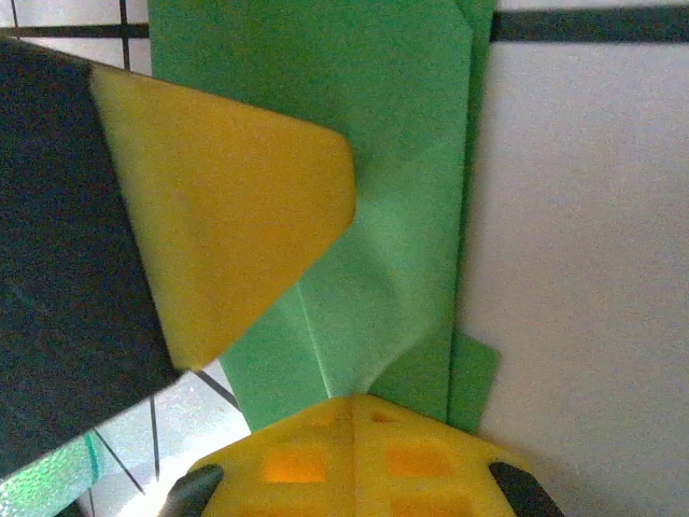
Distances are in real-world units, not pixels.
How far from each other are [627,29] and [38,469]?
28.9 centimetres

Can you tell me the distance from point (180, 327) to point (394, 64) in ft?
0.165

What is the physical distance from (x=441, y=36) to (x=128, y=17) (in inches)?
4.08

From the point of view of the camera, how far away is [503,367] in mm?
70

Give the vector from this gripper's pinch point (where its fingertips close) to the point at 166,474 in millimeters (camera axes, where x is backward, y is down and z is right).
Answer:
(-88, 57, -79)

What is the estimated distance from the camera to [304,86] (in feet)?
0.262

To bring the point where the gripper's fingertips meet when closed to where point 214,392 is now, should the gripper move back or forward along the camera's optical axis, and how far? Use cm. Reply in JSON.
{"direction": "forward", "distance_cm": 4.3}

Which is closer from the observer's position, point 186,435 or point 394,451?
point 394,451

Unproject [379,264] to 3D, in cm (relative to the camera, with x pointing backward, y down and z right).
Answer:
(-7.8, 0.0, 0.6)

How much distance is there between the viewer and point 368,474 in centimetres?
6.1

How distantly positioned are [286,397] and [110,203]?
0.078 metres

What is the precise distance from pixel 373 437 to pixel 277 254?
0.036 meters

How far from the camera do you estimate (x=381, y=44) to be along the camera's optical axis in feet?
0.219

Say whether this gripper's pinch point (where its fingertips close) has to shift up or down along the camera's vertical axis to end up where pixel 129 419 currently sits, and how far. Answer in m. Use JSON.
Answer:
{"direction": "down", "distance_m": 0.039}

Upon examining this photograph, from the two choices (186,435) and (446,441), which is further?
(186,435)

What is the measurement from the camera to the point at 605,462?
0.062m

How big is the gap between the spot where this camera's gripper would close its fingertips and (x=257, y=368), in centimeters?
3.3

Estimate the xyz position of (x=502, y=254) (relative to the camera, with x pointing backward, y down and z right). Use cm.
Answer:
(-6.6, -0.1, 2.4)

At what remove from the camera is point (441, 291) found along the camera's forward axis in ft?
0.236

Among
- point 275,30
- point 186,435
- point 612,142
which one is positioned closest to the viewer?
point 612,142

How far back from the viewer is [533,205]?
6.1 centimetres

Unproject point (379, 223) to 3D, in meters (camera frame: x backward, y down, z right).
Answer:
(-0.076, -0.007, 0.006)

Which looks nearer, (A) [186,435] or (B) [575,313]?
(B) [575,313]

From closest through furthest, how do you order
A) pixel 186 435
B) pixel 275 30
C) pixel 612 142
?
pixel 612 142, pixel 275 30, pixel 186 435

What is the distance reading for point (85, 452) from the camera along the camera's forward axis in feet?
0.773

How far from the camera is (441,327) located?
2.91 inches

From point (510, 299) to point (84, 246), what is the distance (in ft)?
0.190
